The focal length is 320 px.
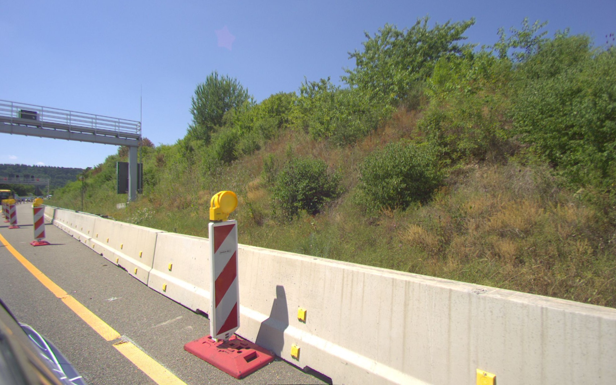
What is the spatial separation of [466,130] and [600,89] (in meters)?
2.91

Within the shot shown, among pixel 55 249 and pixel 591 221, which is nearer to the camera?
pixel 591 221

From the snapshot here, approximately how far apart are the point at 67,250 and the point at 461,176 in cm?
1146

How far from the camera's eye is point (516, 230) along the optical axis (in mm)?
5814

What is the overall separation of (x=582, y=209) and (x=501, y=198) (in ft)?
6.14

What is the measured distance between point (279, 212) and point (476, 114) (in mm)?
6910

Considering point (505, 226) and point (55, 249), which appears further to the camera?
point (55, 249)

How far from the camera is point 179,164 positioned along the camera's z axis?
2772 cm

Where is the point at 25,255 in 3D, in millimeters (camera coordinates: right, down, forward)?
(-7540, 1699, 8700)

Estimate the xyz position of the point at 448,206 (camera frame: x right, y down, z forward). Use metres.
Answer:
(3.31, 0.34, 7.31)

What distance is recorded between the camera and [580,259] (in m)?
4.99

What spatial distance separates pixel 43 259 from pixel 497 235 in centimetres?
1056

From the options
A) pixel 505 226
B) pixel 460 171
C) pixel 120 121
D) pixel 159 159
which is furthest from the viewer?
pixel 159 159

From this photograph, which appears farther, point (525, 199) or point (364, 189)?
point (364, 189)

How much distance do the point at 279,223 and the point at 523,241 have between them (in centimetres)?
668

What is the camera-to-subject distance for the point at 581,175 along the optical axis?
20.0 feet

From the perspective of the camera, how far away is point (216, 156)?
1993cm

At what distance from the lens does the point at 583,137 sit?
6874 mm

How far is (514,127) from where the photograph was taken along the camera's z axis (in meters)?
9.64

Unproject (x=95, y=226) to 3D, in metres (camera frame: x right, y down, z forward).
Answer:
(-6.23, 1.03, 9.59)

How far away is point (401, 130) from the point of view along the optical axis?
40.3 feet

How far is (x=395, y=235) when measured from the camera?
23.6 feet

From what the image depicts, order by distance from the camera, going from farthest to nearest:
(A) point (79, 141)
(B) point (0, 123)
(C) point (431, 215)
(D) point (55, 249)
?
(A) point (79, 141)
(B) point (0, 123)
(D) point (55, 249)
(C) point (431, 215)
